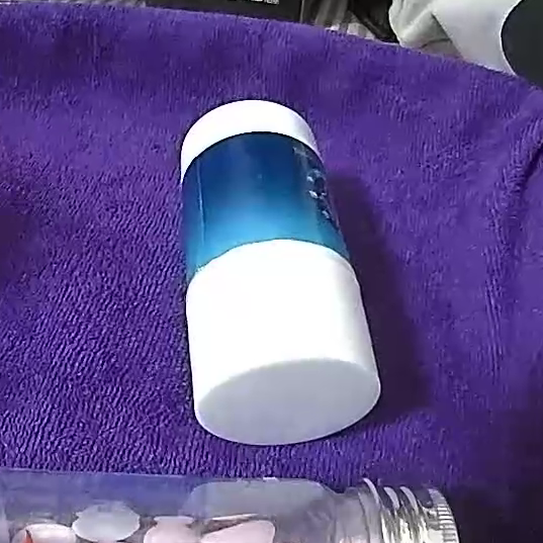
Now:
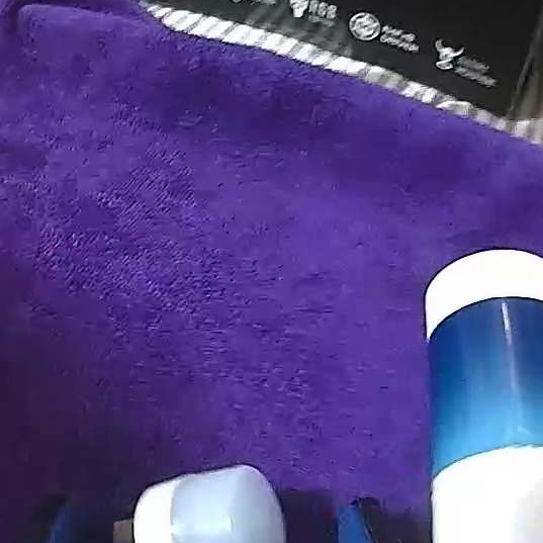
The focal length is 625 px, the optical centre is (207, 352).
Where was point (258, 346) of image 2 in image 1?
[66, 244]
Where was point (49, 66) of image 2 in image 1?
out of view
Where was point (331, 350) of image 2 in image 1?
[133, 234]
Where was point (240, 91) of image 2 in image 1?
[31, 43]
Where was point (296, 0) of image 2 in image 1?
out of view
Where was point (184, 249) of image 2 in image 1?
out of view
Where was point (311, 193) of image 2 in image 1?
[105, 115]
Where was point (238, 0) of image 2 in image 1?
out of view
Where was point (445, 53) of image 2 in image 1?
out of view
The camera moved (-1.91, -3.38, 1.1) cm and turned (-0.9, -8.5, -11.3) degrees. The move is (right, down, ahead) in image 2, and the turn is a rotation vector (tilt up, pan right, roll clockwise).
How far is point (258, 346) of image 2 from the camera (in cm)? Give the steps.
Match in image 1: (66, 244)
Lens distortion: small
Without the rotation = (66, 244) rotated by (0.9, 8.5, 11.3) degrees = (184, 220)
Disparity in y = 220 - 346 = -126 px
Pixels from centre = 220 - 352 = -132 px
Depth = (focal length * move down - pixels from centre * move ahead) / disparity = (625 * (-3.38) - (-132) * 1.1) / (-126) = (-2112.5 - (-145.2)) / (-126) = -1967.3 / (-126) = 15.6 cm
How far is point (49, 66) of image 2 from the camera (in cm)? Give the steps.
Match in image 1: out of view, so can't triangulate
Estimated depth ≈ 19.3 cm
